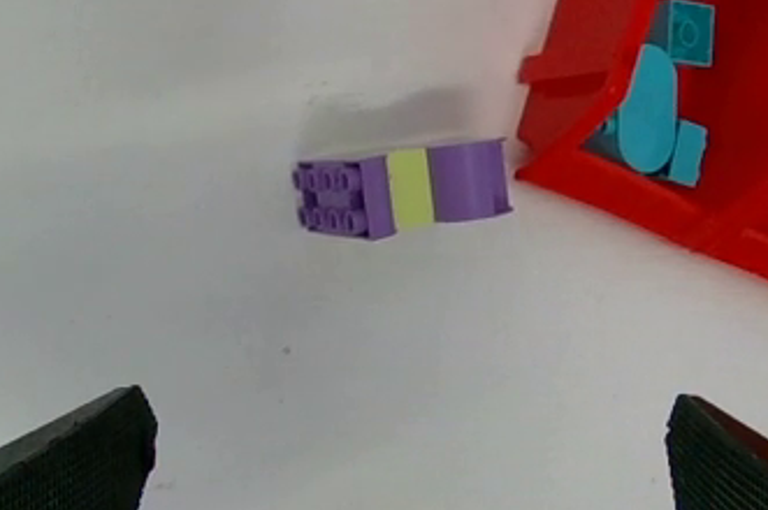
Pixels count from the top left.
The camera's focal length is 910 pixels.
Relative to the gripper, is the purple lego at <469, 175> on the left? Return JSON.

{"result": false}

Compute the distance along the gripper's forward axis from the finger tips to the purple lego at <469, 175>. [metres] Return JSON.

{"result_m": 0.198}

